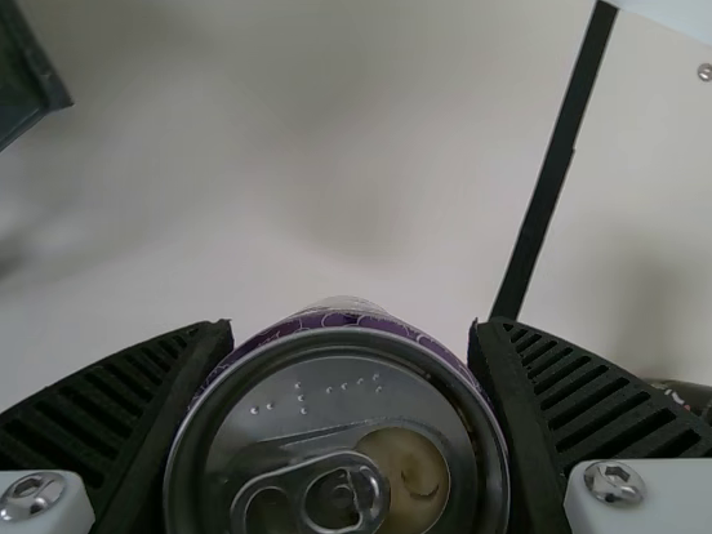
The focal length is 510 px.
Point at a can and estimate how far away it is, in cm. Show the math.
Position in the image: (336, 481)
Endpoints: (170, 454), (506, 454)
Size in the image = 506 - 170 = 336 px
Physical size ≈ 5.3 cm
Distance = focal length × physical size / size in the image = 510 × 5.3 / 336 = 8.0 cm
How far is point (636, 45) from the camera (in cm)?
37.4
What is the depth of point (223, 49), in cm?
34.7
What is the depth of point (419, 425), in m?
0.08
